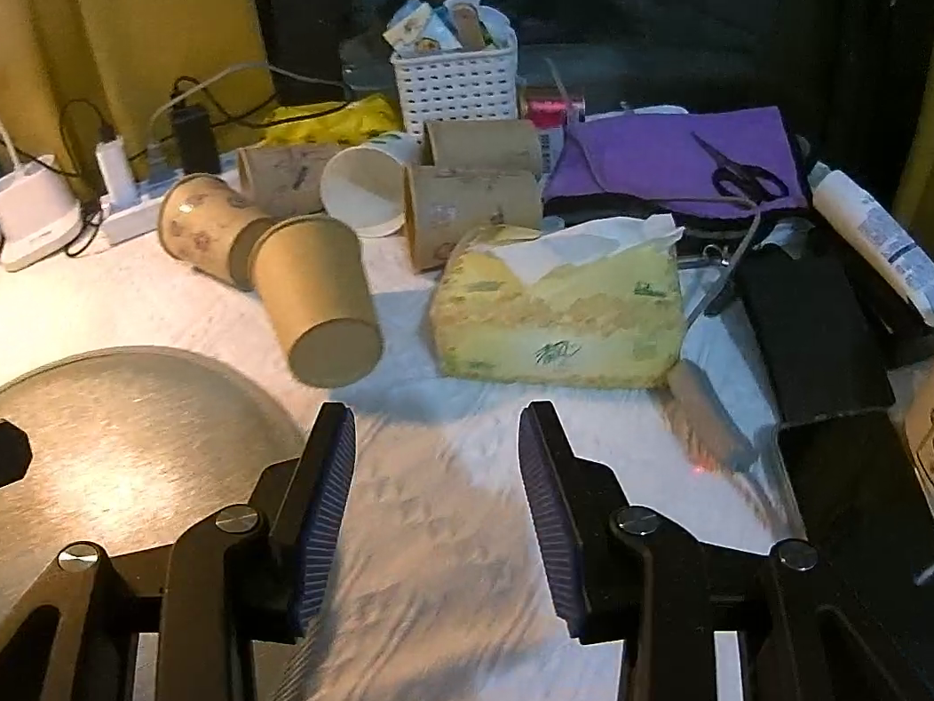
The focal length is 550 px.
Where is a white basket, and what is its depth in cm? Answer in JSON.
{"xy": [440, 86], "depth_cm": 43.0}
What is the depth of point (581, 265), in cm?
24.2
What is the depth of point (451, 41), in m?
0.434
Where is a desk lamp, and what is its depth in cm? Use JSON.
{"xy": [45, 211], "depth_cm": 46.6}
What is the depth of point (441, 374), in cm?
28.8
